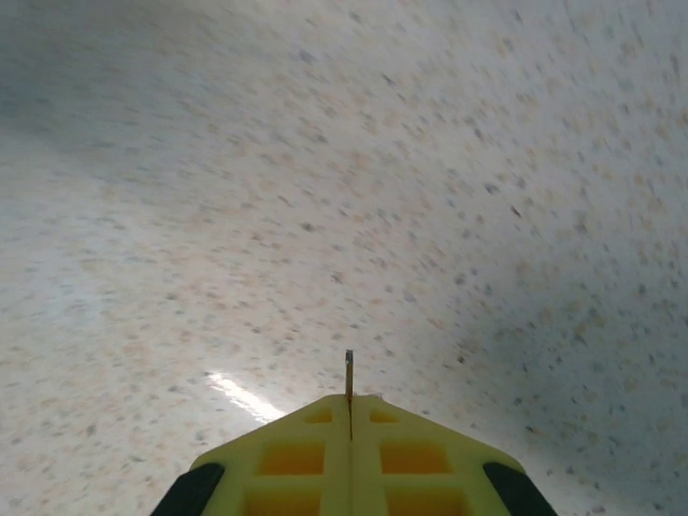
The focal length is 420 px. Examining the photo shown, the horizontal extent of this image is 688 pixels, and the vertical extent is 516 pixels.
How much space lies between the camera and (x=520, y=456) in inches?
5.35

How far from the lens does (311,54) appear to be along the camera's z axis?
7.07 inches

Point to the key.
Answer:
[348,374]

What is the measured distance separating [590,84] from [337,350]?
0.130 m

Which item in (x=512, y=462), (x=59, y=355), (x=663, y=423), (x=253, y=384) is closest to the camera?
(x=512, y=462)

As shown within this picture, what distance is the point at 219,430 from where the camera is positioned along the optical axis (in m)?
0.171

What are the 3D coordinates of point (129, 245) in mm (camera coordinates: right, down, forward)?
(-102, -8, 198)

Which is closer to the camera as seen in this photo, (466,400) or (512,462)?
(512,462)

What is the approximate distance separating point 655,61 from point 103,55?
24.8 centimetres

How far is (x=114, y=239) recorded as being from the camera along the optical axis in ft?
0.660

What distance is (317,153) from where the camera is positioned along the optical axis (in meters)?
0.173

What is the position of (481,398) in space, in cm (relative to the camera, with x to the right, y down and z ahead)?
(4.6, 4.6, 14.2)

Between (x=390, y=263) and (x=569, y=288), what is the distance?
2.38 inches

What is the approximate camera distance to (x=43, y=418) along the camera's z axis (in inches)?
7.93

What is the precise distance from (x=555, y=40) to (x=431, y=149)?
5.7cm

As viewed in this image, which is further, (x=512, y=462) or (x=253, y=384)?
(x=253, y=384)

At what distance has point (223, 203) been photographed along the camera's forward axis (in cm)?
18.4

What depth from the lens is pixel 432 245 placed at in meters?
0.153
